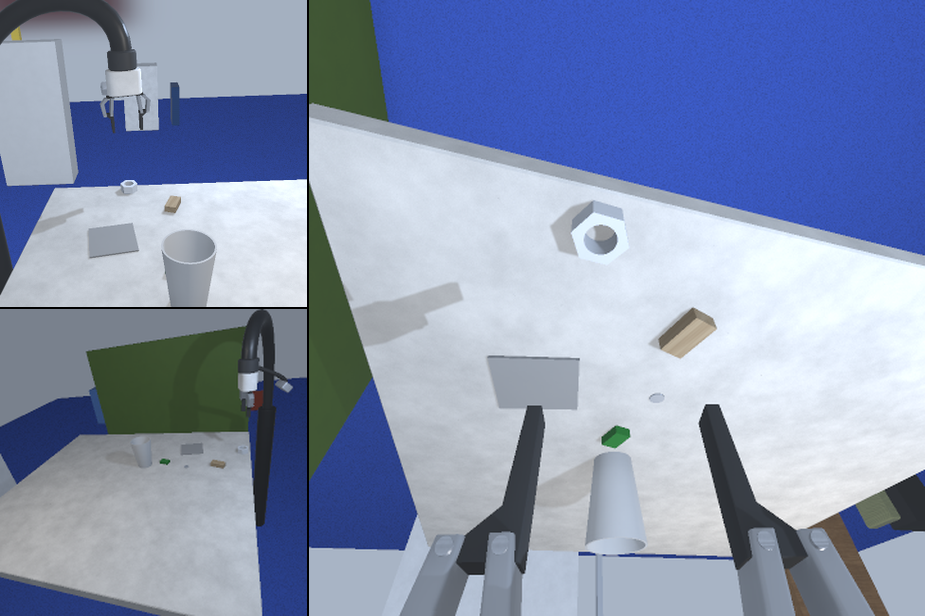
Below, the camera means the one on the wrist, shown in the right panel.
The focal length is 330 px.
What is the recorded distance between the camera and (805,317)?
33.6 cm

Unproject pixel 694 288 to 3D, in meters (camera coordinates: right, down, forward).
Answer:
(0.069, -0.018, 0.303)

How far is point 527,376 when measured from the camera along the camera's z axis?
37.0cm

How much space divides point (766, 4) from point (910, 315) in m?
0.863

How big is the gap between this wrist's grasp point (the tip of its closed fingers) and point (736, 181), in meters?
1.115

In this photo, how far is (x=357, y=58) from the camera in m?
0.734

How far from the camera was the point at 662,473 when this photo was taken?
0.568 meters

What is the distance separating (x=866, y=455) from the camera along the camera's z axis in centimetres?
55.5

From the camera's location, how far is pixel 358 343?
94.3cm

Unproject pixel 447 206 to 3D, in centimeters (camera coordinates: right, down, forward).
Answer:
(-12.5, -7.4, 23.9)

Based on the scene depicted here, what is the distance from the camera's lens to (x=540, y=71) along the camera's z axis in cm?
85.5

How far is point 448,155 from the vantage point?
8.53 inches

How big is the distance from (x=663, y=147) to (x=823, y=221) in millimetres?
645

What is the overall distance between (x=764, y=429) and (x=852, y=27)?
100.9cm

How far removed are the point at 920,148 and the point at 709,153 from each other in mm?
650

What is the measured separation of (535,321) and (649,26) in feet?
2.851

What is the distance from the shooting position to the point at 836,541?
198.5cm

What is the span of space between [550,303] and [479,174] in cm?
12.2

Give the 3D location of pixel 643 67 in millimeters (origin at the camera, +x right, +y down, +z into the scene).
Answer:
(64, -624, 866)
